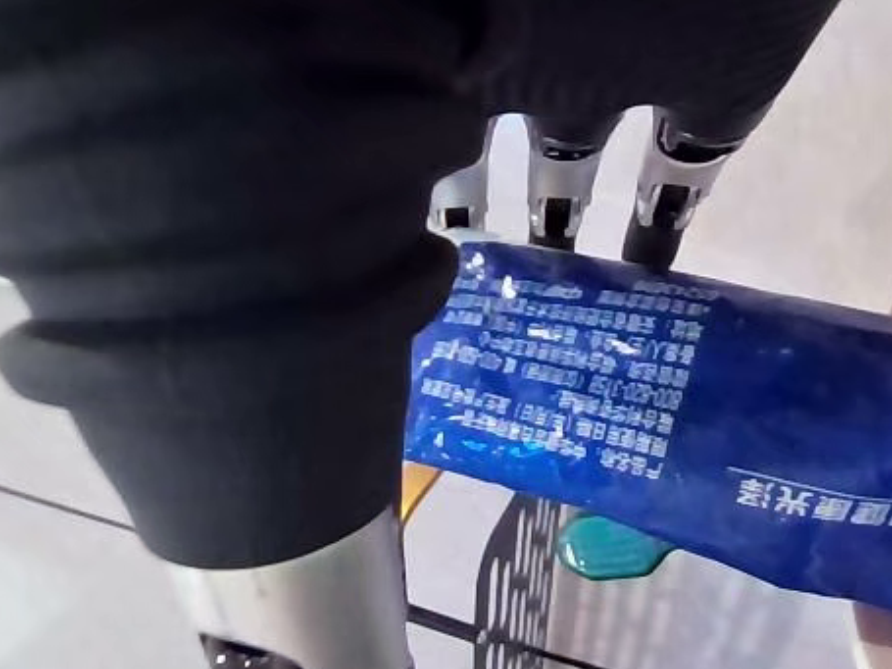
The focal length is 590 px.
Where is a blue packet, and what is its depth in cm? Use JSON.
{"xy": [836, 452], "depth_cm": 9.7}
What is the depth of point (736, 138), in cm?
10.4
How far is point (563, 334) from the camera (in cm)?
11.9
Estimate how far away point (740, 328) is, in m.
0.108
